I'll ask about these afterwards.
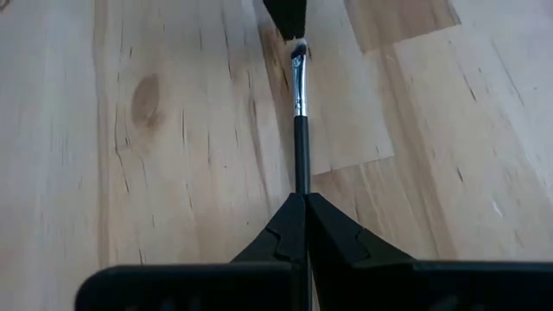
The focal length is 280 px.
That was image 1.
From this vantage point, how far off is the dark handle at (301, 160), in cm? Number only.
10.1

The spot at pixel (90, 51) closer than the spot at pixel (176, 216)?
No

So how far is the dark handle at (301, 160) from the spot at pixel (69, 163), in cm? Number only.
10.1

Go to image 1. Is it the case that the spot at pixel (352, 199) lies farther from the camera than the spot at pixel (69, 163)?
No

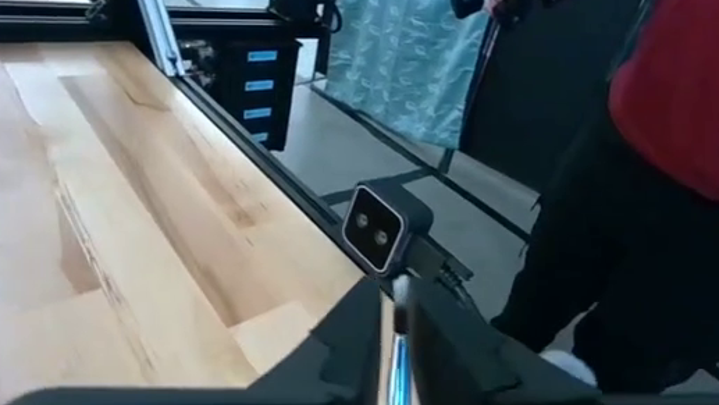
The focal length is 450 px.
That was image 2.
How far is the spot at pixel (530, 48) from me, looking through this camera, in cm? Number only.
192.5

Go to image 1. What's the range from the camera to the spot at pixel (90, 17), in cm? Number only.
13.5

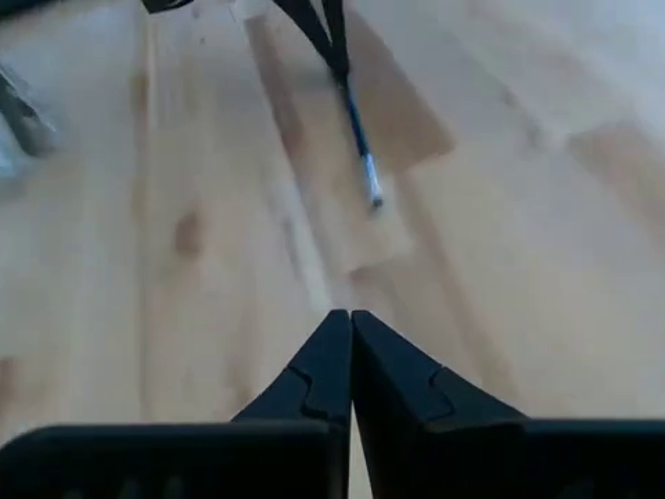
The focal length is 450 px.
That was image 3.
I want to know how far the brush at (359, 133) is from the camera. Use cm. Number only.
25.9

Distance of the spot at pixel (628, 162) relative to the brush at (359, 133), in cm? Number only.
13.3

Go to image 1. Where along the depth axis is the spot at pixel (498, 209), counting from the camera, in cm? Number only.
8.9

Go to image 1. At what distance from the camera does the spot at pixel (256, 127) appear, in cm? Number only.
10.9

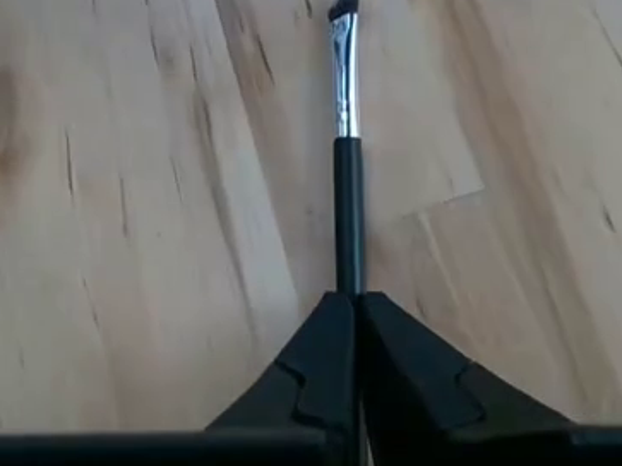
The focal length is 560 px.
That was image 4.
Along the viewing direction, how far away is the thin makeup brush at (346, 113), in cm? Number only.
10.3

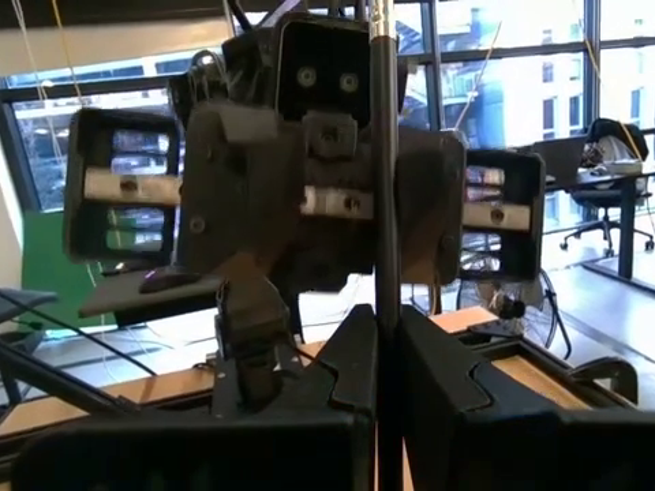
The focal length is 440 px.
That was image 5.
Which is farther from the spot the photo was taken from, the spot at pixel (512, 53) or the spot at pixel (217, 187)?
spot at pixel (512, 53)

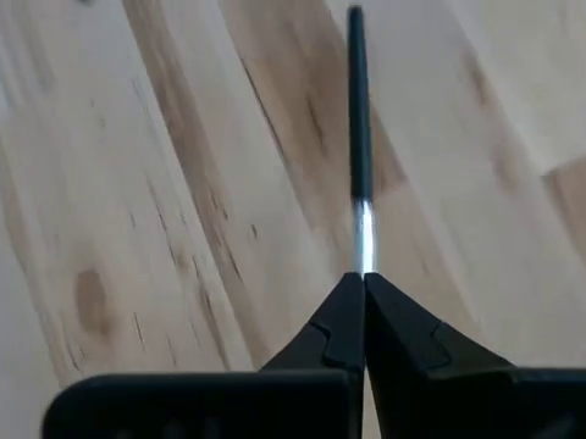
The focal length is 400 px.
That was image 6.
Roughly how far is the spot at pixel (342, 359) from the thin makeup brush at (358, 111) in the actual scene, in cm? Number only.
11.7

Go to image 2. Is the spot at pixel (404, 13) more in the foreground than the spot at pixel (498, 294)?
No

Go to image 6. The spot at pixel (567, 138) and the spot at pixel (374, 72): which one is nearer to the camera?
spot at pixel (567, 138)

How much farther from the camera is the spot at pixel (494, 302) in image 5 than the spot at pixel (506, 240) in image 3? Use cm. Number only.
181.2

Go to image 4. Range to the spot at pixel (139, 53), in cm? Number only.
11.2

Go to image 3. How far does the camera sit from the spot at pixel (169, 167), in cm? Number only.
28.3

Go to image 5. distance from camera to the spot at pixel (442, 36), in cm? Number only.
344.2

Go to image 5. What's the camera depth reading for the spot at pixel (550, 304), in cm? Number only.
214.1

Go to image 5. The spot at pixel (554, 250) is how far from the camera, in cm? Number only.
368.3

